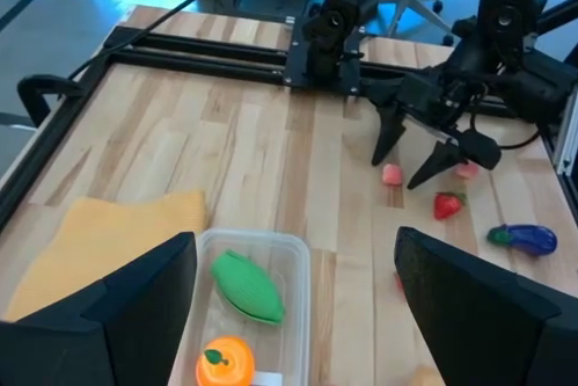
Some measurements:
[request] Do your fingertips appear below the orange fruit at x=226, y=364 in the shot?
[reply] No
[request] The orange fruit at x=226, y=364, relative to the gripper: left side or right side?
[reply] Left
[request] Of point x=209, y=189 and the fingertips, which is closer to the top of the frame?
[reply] Point x=209, y=189
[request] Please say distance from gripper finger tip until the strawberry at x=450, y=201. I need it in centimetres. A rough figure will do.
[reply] 44 cm
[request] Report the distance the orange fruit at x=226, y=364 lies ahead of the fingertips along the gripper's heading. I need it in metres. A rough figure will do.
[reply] 0.16 m
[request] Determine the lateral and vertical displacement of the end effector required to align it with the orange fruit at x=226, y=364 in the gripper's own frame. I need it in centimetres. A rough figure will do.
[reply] 4 cm to the left, 21 cm down
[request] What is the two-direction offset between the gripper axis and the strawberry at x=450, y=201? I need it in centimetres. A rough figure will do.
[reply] 23 cm to the right, 13 cm down
